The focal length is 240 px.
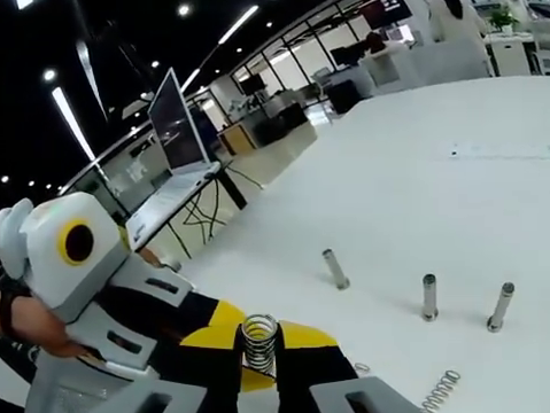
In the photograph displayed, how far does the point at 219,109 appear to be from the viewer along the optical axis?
17.679 ft

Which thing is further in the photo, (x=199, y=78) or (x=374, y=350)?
(x=199, y=78)

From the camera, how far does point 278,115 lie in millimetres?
4869

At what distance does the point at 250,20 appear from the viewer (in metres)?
3.993

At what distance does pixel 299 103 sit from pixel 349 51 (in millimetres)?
1703

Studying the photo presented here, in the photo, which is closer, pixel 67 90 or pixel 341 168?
pixel 341 168

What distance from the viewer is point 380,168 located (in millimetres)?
462

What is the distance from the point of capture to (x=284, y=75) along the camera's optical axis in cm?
534.6

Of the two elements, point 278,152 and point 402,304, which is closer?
point 402,304

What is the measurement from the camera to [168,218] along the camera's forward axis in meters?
0.466

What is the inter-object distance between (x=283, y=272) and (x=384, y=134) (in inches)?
18.53

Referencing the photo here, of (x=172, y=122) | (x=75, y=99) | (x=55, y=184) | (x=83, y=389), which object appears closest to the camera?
(x=83, y=389)

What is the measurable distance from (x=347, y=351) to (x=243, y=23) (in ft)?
17.424

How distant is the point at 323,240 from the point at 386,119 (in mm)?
518

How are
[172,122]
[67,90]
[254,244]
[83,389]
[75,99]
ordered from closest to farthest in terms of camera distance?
[83,389], [254,244], [172,122], [67,90], [75,99]

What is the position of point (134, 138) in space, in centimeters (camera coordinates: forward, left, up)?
(500.3, 332.9, 169.9)

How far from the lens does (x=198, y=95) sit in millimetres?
5249

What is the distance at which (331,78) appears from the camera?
14.490 feet

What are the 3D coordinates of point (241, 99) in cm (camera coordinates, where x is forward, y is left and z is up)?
(516.6, 72.2, 247.2)

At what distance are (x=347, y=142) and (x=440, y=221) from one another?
450mm

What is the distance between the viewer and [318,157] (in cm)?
68.7

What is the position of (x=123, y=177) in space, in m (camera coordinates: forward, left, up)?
(5.035, 3.634, 0.755)

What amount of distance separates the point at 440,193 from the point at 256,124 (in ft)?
16.028
